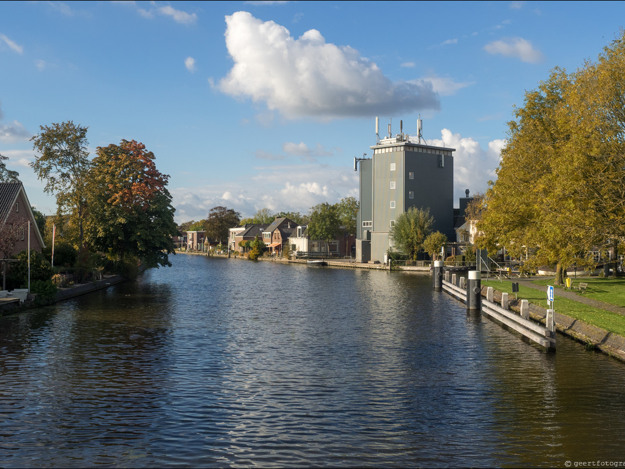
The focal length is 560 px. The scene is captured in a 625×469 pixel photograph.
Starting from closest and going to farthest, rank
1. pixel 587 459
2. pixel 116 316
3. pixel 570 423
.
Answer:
pixel 587 459 → pixel 570 423 → pixel 116 316

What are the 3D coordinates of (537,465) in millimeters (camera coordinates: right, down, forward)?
(4516, 4641, 11169)

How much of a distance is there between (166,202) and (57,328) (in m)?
34.4

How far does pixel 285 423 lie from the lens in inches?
540

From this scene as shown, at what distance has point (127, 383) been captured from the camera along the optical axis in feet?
56.6

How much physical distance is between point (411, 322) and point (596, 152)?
1293 cm

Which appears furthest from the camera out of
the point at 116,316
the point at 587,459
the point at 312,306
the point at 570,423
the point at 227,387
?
the point at 312,306

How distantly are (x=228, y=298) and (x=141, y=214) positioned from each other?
19021 millimetres

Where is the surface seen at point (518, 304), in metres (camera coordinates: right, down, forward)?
(12.97, 4.43, 34.90)

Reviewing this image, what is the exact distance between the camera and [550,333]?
22.2 meters

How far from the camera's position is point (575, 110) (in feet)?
94.6

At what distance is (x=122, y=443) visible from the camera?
480 inches

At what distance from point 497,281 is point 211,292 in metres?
27.0

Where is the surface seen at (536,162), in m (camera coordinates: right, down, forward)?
(16.38, -5.28, 40.62)

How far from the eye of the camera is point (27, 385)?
16.7 meters

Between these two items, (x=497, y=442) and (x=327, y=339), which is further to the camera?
(x=327, y=339)

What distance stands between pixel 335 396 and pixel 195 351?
833 cm

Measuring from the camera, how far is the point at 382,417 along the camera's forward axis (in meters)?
14.2

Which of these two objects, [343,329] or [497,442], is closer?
[497,442]

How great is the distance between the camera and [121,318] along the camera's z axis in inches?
1232

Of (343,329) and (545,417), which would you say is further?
(343,329)

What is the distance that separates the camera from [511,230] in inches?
1688

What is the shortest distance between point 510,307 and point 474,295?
237 cm
